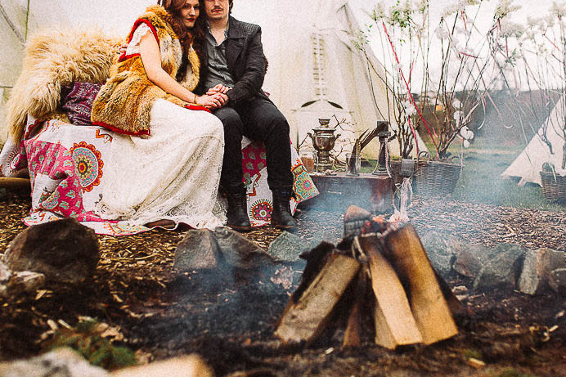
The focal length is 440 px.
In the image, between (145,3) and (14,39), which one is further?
(14,39)

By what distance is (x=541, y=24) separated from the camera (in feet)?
11.2

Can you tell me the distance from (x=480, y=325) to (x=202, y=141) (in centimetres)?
150

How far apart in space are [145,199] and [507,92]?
369 cm

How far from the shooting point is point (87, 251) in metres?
1.36

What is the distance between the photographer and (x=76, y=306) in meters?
1.19

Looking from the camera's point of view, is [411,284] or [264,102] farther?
[264,102]

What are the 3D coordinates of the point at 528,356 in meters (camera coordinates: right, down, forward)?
(0.57, 0.39, 1.02)

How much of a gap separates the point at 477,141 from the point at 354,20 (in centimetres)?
283

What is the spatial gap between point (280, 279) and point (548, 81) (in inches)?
143

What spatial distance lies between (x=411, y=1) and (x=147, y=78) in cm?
221

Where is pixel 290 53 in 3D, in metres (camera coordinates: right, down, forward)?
(0.12, -2.02, 6.53)

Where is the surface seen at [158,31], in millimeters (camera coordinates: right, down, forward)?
(-640, -810, 2284)

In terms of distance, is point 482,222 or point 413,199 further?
point 413,199

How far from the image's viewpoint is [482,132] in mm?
5428

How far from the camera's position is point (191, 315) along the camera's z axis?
3.84 ft

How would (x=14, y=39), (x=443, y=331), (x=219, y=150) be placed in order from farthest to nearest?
1. (x=14, y=39)
2. (x=219, y=150)
3. (x=443, y=331)

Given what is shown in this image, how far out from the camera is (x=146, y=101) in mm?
2243

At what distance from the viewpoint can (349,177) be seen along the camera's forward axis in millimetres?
2731

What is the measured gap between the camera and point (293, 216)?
8.29ft

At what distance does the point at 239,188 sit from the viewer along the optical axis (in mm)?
2285

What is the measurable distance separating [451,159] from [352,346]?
3170 mm

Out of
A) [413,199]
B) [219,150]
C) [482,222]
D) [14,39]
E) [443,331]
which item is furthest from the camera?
[14,39]
